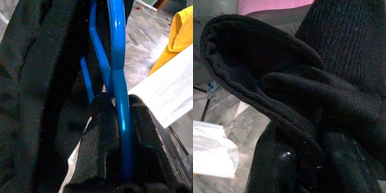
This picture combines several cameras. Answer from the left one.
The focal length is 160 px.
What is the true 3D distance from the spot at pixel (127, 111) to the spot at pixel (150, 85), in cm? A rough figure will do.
62 centimetres

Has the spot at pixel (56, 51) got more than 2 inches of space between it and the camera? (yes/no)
yes

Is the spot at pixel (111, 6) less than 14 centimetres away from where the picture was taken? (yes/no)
yes

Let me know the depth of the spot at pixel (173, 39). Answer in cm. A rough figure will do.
54 centimetres

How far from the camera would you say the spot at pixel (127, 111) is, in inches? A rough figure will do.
3 inches

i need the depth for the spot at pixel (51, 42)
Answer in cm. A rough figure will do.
10 centimetres

